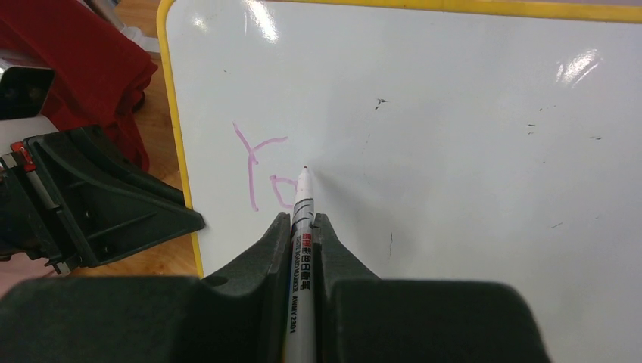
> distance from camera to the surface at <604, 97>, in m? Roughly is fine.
0.14 m
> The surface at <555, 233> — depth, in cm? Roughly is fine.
17 cm
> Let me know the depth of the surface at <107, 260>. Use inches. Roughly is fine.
9 in
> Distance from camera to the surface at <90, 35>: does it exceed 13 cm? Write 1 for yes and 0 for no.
1
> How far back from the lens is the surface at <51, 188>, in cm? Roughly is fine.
22 cm
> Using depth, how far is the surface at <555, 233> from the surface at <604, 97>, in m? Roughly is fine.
0.07 m
